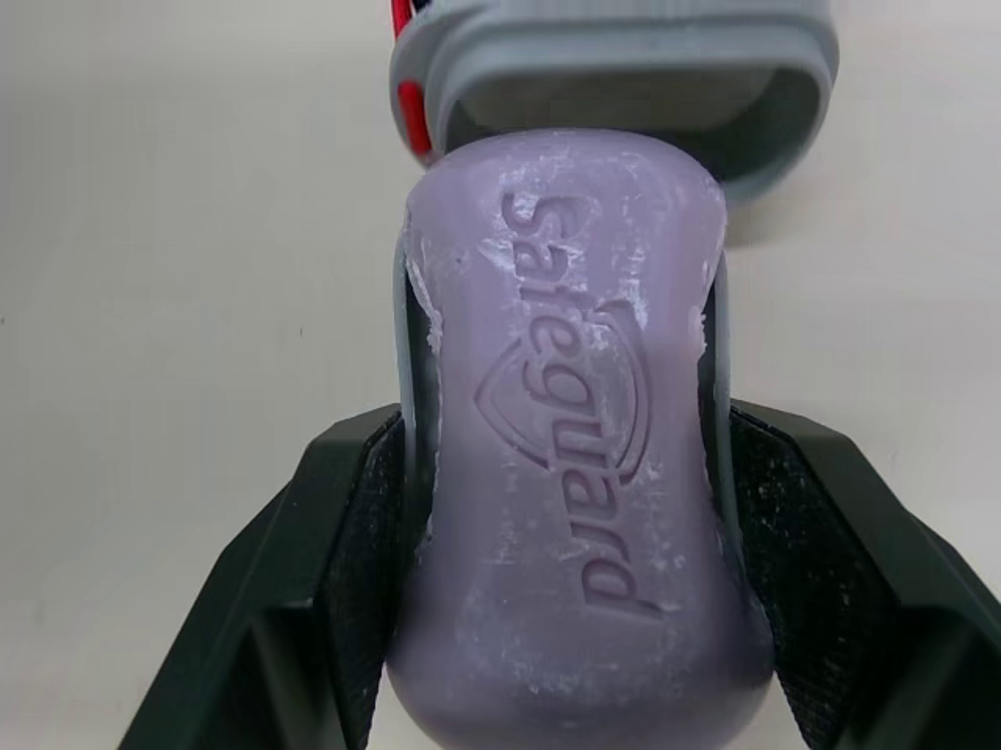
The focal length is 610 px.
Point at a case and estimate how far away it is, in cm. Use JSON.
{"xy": [627, 64], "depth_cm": 7.7}
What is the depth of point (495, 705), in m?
0.067
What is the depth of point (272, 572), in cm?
5.9
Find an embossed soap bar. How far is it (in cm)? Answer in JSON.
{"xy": [571, 469], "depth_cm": 7.1}
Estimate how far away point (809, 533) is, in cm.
6.7
